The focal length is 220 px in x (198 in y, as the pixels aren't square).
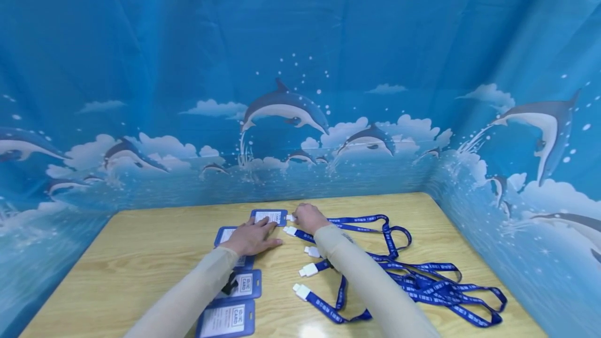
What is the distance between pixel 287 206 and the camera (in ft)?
2.315

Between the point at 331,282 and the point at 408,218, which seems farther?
the point at 408,218

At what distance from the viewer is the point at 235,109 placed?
461 mm

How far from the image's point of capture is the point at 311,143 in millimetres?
548

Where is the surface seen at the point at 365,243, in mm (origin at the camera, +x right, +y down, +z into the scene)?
(171, 219, 594)

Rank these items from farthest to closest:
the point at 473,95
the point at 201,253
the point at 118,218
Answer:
the point at 118,218, the point at 201,253, the point at 473,95

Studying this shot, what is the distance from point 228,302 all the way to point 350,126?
1.657 feet

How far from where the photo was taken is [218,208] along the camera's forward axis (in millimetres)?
701

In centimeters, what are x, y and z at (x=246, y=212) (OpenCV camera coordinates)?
(-16.9, 14.8, 69.0)

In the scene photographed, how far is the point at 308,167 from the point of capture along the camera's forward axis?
60.5cm

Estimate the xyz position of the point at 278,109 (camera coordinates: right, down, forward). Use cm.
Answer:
(-4.9, -14.2, 47.3)

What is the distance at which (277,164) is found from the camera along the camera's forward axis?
59.5cm

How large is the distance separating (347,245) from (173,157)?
1.490 ft

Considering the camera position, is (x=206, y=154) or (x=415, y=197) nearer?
(x=206, y=154)

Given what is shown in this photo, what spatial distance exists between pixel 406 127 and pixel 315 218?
1.081 feet

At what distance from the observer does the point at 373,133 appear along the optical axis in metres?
0.550

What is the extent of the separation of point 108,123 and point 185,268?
405 millimetres

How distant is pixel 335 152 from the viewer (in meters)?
0.577

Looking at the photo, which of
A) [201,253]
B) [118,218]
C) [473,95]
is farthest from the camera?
[118,218]

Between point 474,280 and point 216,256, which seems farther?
point 474,280

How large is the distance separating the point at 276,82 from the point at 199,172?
335mm

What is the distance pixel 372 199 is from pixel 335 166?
0.222 metres

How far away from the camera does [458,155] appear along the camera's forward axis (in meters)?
0.607
